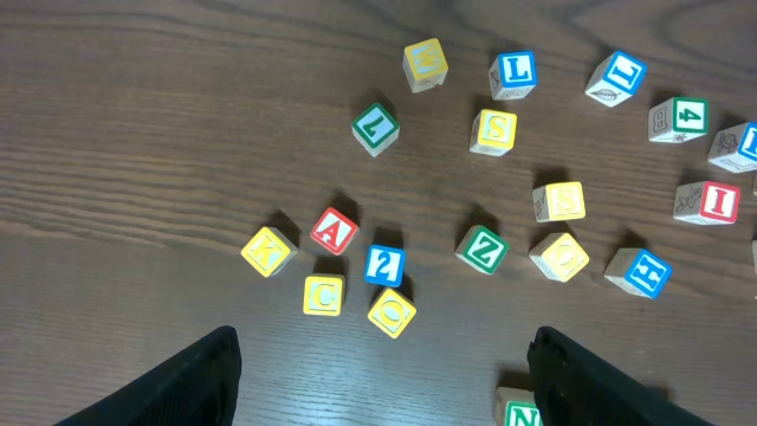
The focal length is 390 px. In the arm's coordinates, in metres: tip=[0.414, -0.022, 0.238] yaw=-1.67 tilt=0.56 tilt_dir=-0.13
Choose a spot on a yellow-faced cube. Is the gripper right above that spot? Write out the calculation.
Yellow-faced cube: at (393, 309)
Spot straight below the gripper: (374, 284)
Error right in the image ≈ 0.015 m
Error up in the image ≈ -0.020 m
Image right, in the arm's axes = (cos(yaw), sin(yaw)) = (cos(-1.67), sin(-1.67)) = (-0.099, -0.995)
Image up, in the arm's axes = (-sin(yaw), cos(yaw)) = (0.995, -0.099)
Move = error right × image right + error up × image up = 0.015 × (-0.099, -0.995) + (-0.020) × (0.995, -0.099) = (-0.021, -0.013) m
Target = tip + move = (0.414, -0.022) + (-0.021, -0.013) = (0.393, -0.035) m
Distance to move = √((-0.021)² + (-0.013)²) = 0.025 m
Lined up (within 0.02 m)? 0.025 ≥ 0.02, so no
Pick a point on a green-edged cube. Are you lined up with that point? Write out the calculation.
Green-edged cube: at (374, 124)
Spot straight below the gripper: (374, 284)
Error right in the image ≈ -0.002 m
Error up in the image ≈ 0.130 m
Image right, in the arm's axes = (cos(yaw), sin(yaw)) = (cos(-1.67), sin(-1.67)) = (-0.099, -0.995)
Image up, in the arm's axes = (-sin(yaw), cos(yaw)) = (0.995, -0.099)
Move = error right × image right + error up × image up = -0.002 × (-0.099, -0.995) + 0.130 × (0.995, -0.099) = (0.130, -0.011) m
Target = tip + move = (0.414, -0.022) + (0.130, -0.011) = (0.544, -0.033) m
Distance to move = √(0.130² + (-0.011)²) = 0.130 m
Lined up (within 0.02 m)? 0.130 ≥ 0.02, so no
